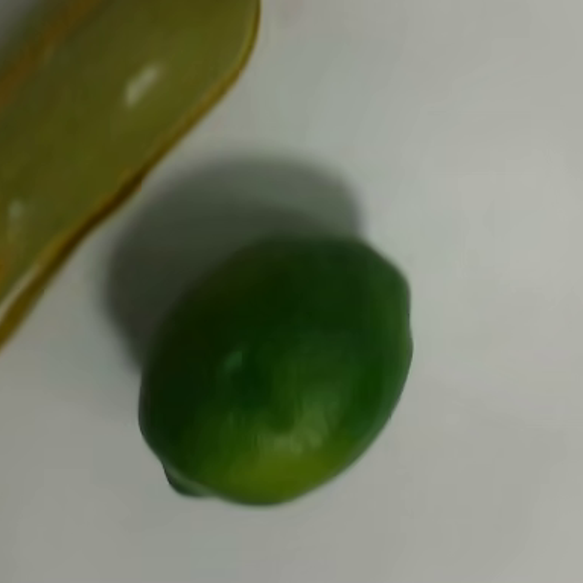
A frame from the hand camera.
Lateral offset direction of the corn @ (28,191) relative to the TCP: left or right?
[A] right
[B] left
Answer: B
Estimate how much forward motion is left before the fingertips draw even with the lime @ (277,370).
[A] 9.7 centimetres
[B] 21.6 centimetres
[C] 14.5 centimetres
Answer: A
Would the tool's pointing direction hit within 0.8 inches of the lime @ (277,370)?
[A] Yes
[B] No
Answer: B
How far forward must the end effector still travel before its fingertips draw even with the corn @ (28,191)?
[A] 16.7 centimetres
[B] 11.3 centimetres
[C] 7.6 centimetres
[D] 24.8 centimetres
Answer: B
